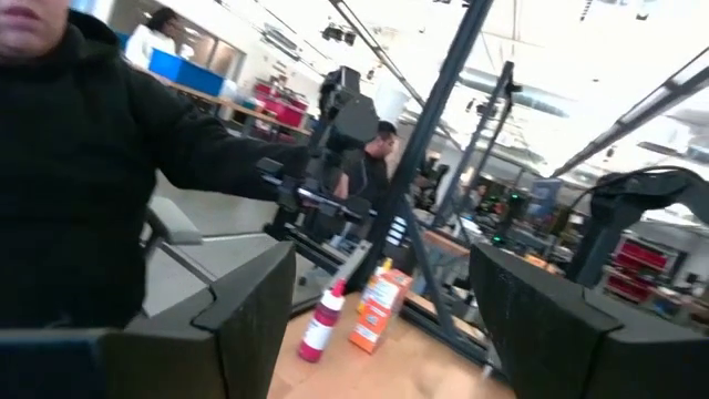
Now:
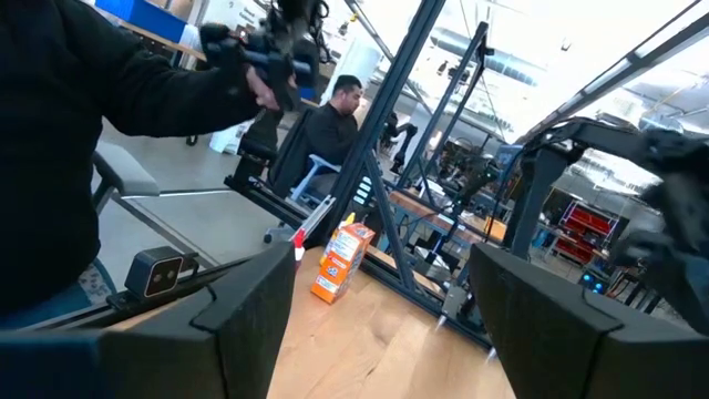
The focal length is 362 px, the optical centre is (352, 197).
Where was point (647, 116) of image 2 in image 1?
[696, 143]
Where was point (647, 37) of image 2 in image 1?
[684, 65]
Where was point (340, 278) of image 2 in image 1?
[380, 327]
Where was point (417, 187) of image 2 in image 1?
[450, 226]
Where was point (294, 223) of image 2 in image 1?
[330, 268]
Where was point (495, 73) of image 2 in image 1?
[525, 108]
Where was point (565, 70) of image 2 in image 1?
[598, 100]
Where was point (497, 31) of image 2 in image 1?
[524, 67]
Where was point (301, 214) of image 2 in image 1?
[337, 259]
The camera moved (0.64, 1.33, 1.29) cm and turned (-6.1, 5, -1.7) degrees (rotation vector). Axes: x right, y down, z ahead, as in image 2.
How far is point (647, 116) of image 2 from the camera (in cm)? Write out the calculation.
In image 1: (696, 143)
Lens distortion: small
With the camera's turn undone = (696, 143) rotated by (6.1, -5, 1.7) degrees = (648, 118)
Shift in y = 118 - 116 = 2 px, too small to triangulate
Depth ~ 419.9 cm
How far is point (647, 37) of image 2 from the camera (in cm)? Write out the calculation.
In image 1: (684, 65)
Lens distortion: small
With the camera's turn undone = (684, 65) rotated by (6.1, -5, 1.7) degrees = (646, 40)
Shift in y = 40 - 37 = 3 px, too small to triangulate
Depth ~ 239.4 cm
